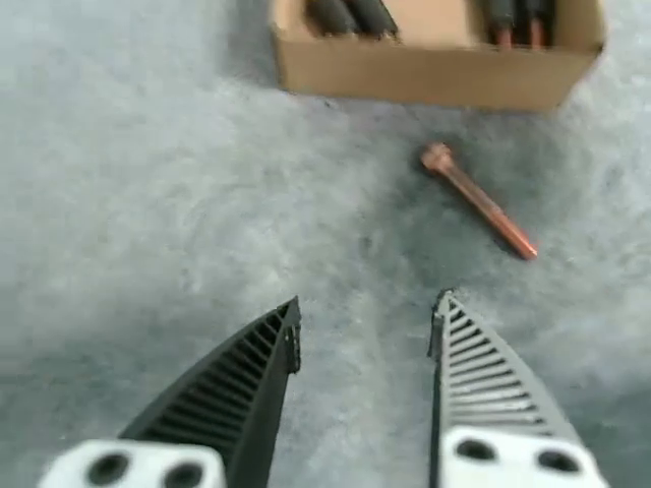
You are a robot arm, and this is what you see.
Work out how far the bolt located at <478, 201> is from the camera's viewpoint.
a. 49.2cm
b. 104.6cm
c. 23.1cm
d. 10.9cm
c
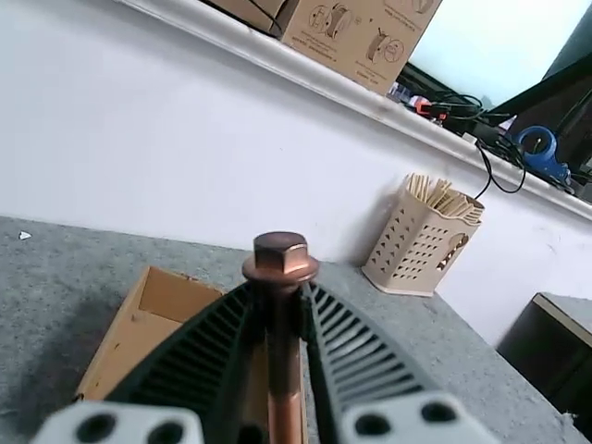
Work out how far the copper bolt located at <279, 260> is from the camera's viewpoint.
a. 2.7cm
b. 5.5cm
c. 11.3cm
c
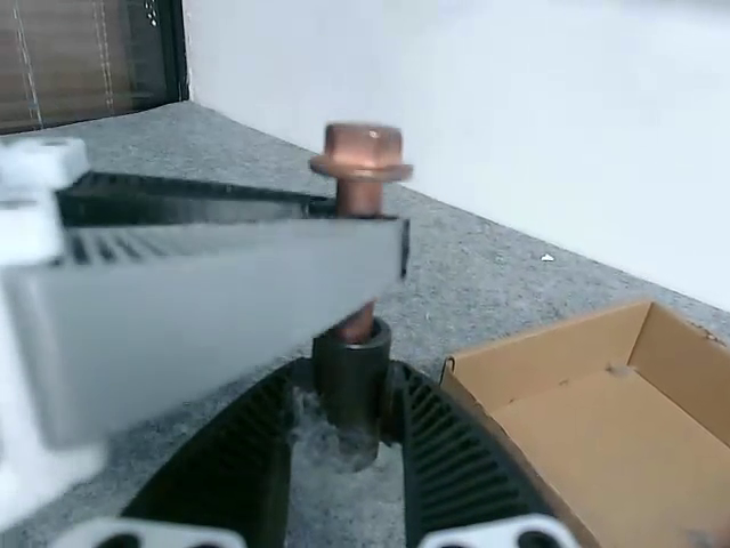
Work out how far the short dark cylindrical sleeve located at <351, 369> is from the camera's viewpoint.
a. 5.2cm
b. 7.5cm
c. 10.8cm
c
